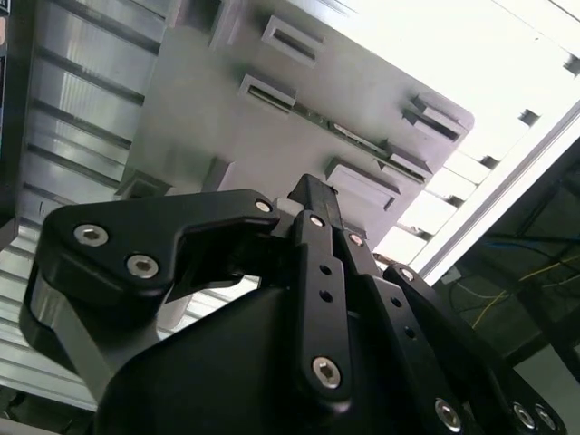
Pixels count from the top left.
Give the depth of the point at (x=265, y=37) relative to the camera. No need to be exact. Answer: ~0.21 metres
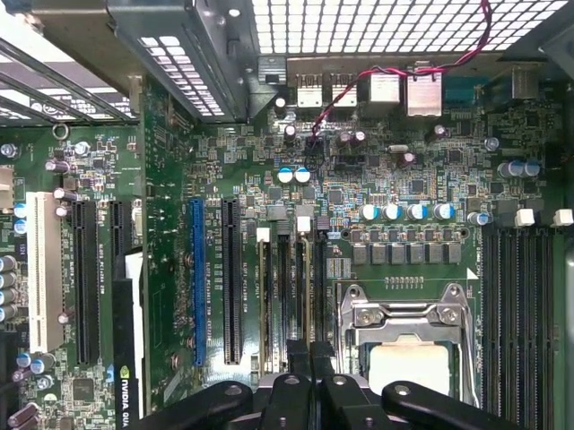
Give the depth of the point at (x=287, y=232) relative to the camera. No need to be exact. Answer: ~0.18 metres
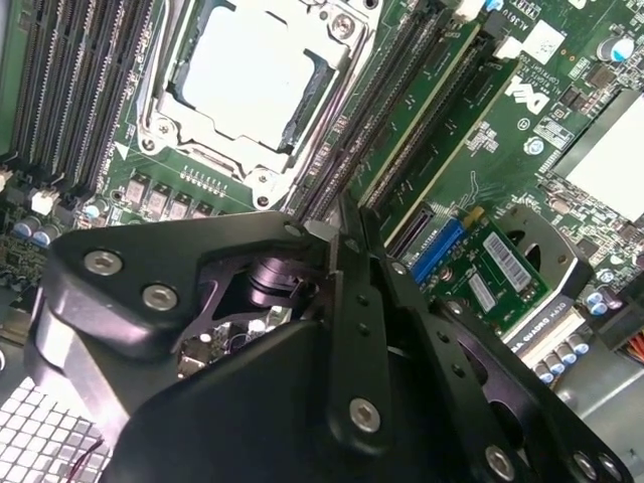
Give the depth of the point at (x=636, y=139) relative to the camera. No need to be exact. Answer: ~0.16 metres
